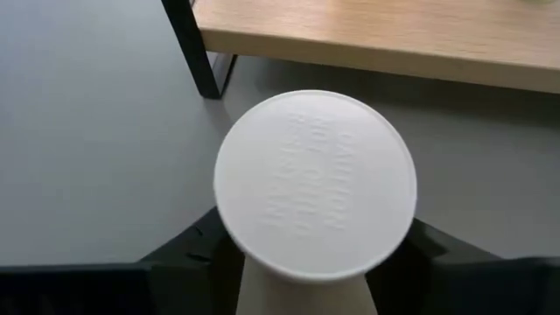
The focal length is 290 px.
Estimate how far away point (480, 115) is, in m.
0.163
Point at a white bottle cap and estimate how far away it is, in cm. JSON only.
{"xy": [316, 183], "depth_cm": 6.5}
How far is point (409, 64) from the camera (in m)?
0.116
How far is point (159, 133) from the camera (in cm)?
15.5
